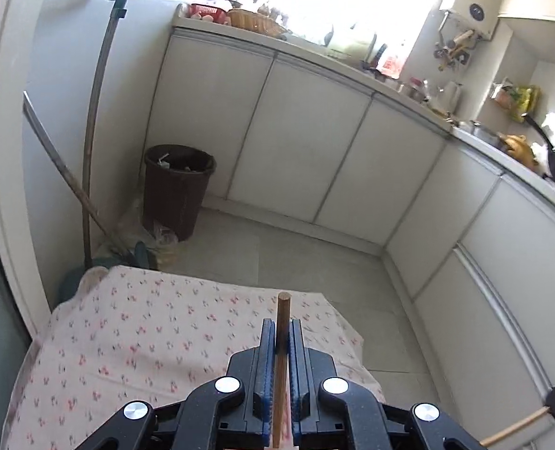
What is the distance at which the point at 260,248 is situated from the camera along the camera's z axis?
1.194 meters

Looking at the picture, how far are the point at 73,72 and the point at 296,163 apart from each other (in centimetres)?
88.6

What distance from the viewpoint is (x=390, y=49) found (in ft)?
4.498

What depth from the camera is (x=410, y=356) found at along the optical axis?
93.5 centimetres

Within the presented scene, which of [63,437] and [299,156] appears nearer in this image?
[63,437]

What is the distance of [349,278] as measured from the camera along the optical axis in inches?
48.59

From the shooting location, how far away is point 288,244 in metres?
1.281

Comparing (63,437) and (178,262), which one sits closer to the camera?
(63,437)

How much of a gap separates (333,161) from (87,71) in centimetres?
94.1

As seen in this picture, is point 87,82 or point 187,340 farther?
point 87,82

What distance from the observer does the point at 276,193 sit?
4.068ft

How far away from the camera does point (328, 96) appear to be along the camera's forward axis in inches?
40.13

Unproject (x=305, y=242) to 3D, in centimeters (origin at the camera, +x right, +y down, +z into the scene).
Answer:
(13.1, 8.0, 134.1)

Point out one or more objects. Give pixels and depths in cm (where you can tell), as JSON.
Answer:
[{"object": "dark bin", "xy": [177, 189], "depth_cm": 89.9}, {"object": "cherry-print table", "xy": [132, 327], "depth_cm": 41.8}, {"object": "wooden chopstick", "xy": [282, 315]}]

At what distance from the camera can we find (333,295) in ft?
3.587

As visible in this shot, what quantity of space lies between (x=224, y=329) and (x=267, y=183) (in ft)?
2.662

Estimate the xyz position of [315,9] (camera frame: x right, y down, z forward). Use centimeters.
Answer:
(20.0, -120.4, 128.5)

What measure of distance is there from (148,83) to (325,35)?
1.002 m
